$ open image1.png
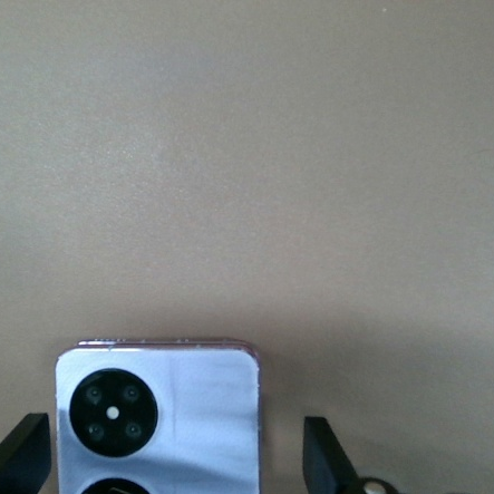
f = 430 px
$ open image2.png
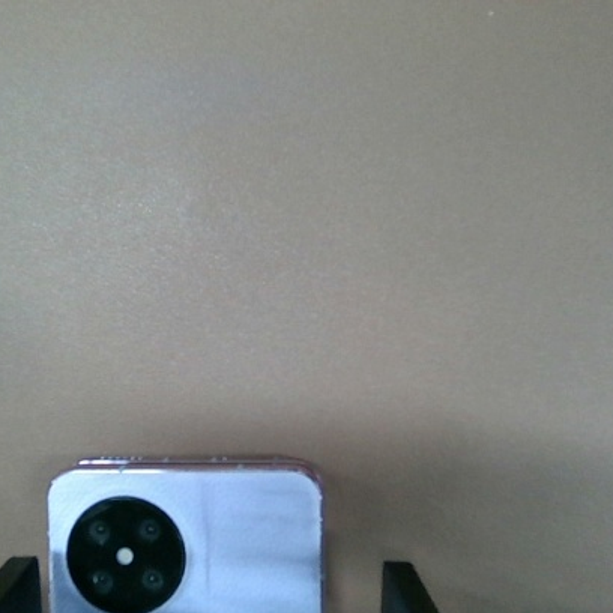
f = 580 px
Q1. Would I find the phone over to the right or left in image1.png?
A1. Left

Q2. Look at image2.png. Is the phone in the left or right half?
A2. Left

